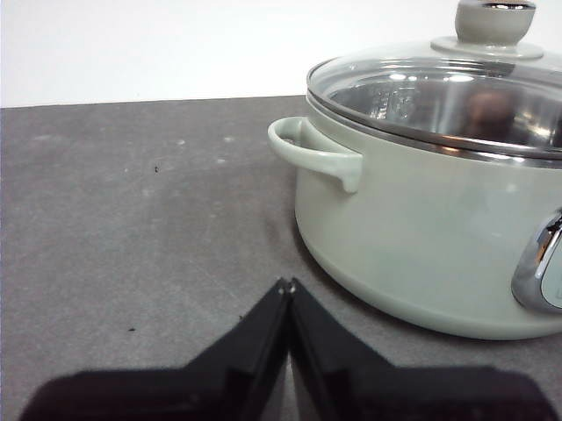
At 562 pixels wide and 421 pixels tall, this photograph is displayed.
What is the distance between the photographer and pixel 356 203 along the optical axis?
0.230 meters

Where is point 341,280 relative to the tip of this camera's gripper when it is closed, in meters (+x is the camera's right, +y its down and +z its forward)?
(0.037, 0.020, 0.139)

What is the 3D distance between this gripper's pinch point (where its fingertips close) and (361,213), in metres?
0.110

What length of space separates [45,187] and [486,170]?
419 millimetres

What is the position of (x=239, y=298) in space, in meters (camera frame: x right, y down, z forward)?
(-0.035, 0.064, 0.290)

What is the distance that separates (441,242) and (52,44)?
664mm

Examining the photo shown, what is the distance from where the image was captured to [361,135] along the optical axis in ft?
0.708

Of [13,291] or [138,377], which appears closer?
[138,377]

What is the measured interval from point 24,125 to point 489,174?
62.0 centimetres

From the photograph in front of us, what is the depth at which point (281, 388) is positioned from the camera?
0.374 feet

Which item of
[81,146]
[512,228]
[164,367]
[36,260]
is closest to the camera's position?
[512,228]

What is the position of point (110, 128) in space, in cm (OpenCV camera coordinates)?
(-25.2, -11.8, 56.9)

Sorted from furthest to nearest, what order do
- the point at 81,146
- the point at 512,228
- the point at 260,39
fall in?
the point at 260,39
the point at 81,146
the point at 512,228

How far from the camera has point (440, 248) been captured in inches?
8.30

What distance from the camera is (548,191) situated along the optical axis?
0.183m

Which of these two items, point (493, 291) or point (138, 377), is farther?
point (493, 291)

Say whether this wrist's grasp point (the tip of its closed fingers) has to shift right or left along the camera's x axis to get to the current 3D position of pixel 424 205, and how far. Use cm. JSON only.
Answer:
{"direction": "right", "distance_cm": 7.0}

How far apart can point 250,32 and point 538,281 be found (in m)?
0.607

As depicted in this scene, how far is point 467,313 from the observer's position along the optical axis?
8.88 inches

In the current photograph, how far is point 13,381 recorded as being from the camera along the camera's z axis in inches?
8.99

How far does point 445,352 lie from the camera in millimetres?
254

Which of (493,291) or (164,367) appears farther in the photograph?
(164,367)

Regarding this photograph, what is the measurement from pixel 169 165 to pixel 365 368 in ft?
1.468

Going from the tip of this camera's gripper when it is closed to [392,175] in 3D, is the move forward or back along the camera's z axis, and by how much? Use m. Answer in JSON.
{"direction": "forward", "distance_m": 0.076}

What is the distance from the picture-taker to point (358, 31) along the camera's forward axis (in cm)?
71.0

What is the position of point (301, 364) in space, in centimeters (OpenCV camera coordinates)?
(0.3, 3.7, 9.7)

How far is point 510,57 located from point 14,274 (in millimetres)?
373
